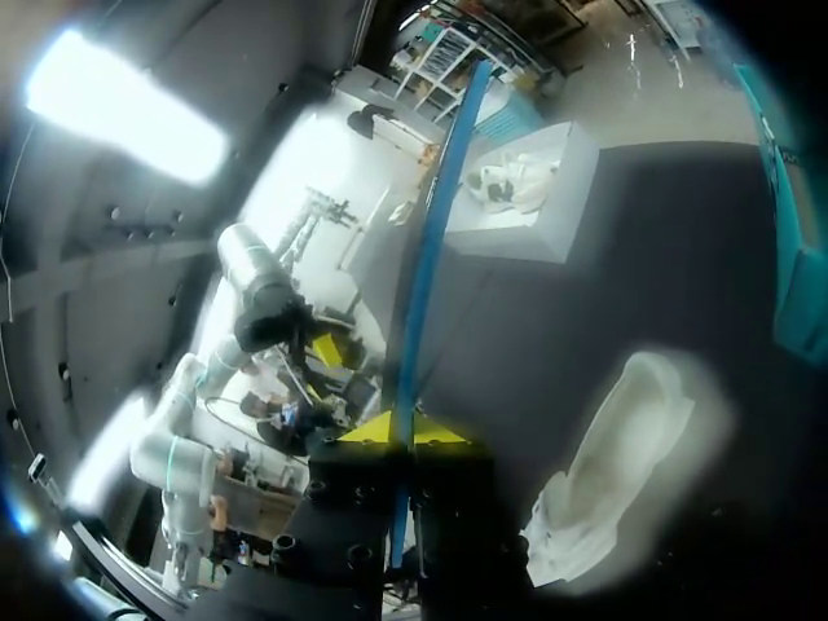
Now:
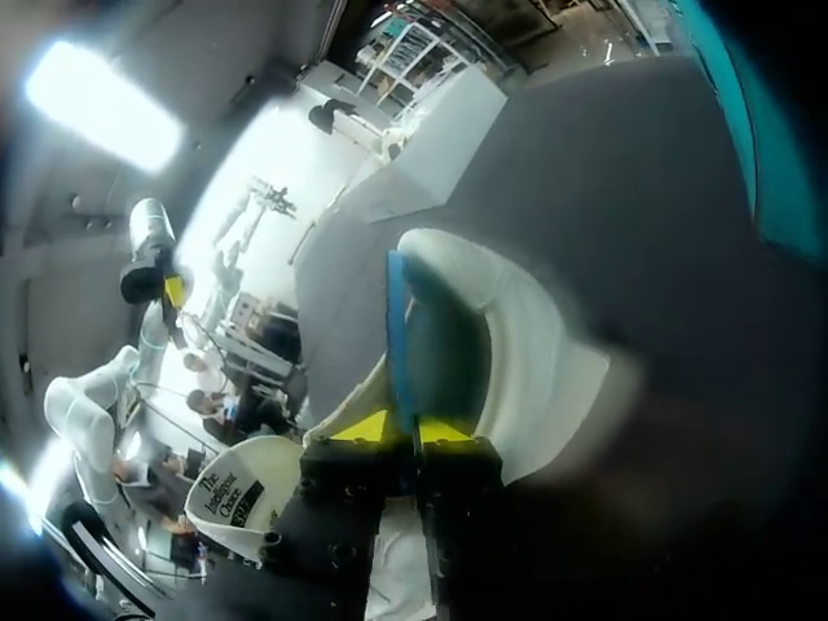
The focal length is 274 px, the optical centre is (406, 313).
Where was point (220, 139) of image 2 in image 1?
[259, 147]
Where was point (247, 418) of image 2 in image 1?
[306, 424]
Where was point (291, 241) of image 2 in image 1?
[340, 246]
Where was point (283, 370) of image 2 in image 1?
[343, 377]
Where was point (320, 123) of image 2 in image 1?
[359, 128]
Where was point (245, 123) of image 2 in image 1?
[283, 130]
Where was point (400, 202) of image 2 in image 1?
[517, 250]
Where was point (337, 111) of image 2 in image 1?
[376, 116]
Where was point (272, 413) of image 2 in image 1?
[326, 417]
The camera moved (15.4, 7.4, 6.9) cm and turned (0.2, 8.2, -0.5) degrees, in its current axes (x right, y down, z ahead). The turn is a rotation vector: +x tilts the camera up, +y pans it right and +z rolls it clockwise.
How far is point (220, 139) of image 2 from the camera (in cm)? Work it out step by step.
Match in image 1: (259, 147)
Lens distortion: too large to triangulate
Estimated depth ≈ 300.1 cm
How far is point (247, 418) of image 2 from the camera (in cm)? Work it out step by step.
Match in image 1: (306, 424)
Lens distortion: too large to triangulate
Estimated depth ≈ 201.4 cm
